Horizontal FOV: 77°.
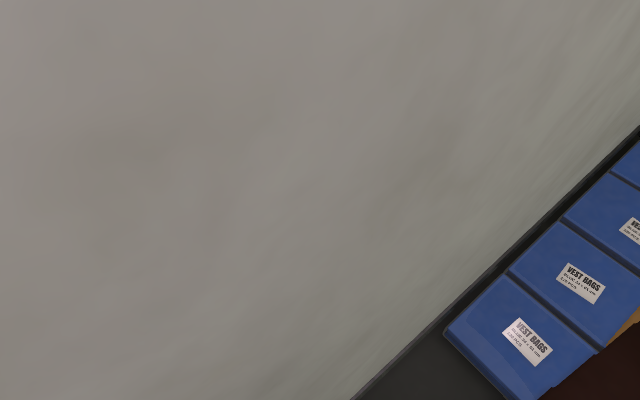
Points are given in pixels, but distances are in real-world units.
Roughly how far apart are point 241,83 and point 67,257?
0.430ft

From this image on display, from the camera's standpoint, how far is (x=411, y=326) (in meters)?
1.218

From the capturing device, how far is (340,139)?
1.027 feet

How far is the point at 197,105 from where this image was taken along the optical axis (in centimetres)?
20.7

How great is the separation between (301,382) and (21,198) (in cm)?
67.3

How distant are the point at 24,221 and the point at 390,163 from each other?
0.984 feet

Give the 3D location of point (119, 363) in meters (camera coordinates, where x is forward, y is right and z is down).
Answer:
(0.312, -0.155, 0.127)

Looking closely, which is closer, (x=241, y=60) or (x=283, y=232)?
(x=241, y=60)

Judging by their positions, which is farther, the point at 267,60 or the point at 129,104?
the point at 267,60

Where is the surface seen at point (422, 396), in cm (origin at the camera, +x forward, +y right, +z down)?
(144.2, 36.7, 70.3)

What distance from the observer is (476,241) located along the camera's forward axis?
100.7 cm

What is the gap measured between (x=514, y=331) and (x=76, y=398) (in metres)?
1.448

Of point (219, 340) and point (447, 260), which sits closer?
point (219, 340)

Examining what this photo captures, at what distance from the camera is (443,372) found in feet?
4.842

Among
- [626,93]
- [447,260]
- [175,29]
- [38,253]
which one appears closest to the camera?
[175,29]

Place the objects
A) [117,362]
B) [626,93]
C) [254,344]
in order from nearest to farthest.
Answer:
[117,362] < [254,344] < [626,93]

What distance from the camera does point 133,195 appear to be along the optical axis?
0.217 m

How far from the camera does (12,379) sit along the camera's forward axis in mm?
247

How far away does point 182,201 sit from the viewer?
0.244 m

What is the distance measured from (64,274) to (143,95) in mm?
113

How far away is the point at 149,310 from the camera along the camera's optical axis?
0.293 m

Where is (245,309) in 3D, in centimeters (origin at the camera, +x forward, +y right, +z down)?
(39.6, -7.3, 10.8)

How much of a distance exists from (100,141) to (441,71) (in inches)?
10.85
